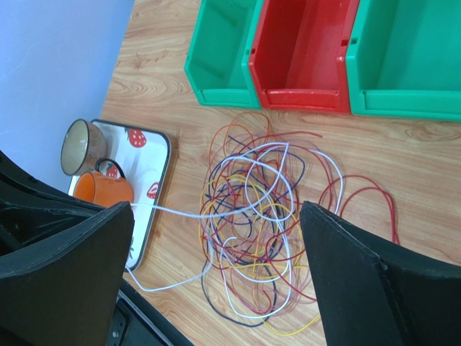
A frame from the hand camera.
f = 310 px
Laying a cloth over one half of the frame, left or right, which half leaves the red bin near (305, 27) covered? right
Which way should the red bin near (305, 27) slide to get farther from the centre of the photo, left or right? right
